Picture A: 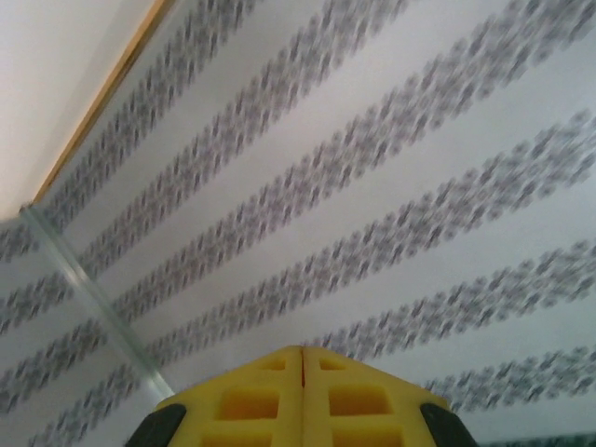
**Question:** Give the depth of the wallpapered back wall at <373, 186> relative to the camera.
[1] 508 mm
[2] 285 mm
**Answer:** 1

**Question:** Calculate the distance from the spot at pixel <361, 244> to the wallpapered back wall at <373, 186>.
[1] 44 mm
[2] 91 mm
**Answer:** 2

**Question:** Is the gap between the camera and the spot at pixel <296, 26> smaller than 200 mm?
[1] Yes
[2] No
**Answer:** 2

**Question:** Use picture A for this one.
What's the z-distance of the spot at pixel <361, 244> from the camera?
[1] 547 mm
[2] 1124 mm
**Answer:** 1

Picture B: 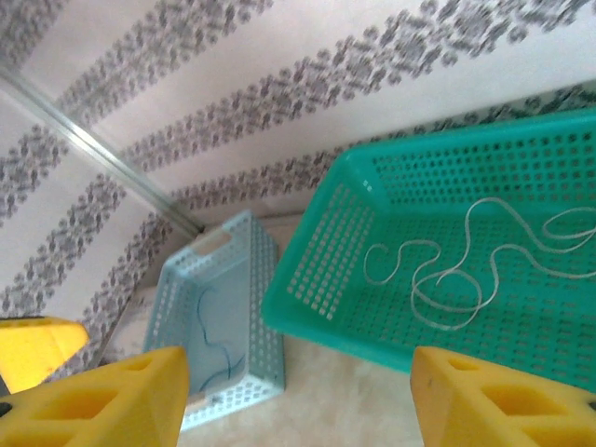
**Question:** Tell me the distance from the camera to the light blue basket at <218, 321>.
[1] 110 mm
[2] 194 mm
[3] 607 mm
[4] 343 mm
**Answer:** 3

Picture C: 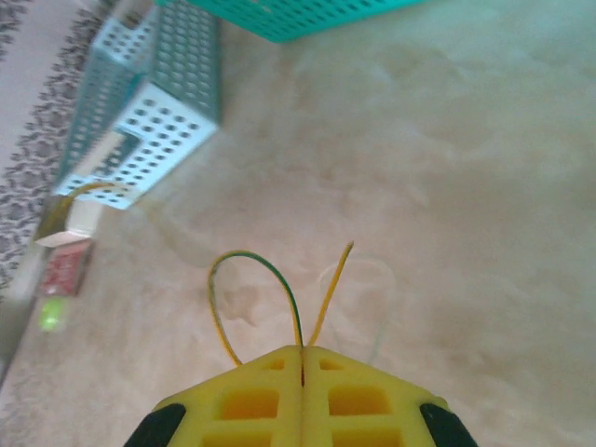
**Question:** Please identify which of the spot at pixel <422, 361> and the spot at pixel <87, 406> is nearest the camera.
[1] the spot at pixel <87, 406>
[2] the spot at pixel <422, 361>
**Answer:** 2

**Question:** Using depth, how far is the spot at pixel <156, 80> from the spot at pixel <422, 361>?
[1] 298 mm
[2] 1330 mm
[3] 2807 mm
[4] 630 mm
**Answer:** 1

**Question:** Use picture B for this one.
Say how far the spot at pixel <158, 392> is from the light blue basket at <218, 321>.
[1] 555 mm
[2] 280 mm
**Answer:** 1

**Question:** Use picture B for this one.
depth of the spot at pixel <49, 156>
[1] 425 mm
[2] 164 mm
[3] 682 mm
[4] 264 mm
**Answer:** 3

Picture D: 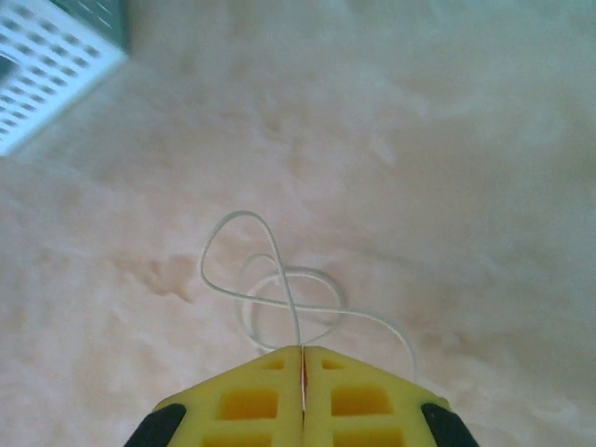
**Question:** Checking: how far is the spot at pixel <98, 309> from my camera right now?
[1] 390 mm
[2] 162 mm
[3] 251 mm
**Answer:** 3

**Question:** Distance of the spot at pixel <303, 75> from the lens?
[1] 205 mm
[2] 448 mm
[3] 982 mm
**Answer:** 1

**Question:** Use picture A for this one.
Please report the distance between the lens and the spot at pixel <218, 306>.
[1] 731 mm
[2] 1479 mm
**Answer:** 1

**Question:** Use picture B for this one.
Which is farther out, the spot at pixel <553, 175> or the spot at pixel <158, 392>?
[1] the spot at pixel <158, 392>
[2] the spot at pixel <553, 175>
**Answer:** 2

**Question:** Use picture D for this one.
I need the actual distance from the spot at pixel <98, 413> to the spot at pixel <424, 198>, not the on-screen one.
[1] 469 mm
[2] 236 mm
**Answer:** 2

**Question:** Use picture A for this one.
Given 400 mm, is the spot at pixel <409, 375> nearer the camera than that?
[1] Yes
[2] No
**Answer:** 2

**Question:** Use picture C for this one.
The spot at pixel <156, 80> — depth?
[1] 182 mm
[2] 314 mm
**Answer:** 2

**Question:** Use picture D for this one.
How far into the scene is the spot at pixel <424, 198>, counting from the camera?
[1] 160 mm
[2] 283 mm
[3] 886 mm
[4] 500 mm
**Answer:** 1

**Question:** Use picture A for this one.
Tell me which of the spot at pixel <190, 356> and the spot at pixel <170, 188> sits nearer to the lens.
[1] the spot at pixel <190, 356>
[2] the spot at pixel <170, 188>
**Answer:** 2

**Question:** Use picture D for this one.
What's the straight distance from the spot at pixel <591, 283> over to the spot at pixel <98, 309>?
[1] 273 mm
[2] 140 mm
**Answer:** 1

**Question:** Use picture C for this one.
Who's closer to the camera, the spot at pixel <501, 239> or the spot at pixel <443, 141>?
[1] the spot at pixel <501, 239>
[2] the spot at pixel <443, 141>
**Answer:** 1

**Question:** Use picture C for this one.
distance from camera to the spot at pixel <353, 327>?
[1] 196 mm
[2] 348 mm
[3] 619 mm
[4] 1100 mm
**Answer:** 1

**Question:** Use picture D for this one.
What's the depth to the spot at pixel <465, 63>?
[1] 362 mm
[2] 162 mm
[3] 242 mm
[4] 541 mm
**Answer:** 2

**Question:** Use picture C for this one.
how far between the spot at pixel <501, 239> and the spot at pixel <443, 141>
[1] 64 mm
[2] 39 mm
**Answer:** 1

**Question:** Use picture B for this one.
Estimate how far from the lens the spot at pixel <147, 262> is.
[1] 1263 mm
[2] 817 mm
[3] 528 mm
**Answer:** 2

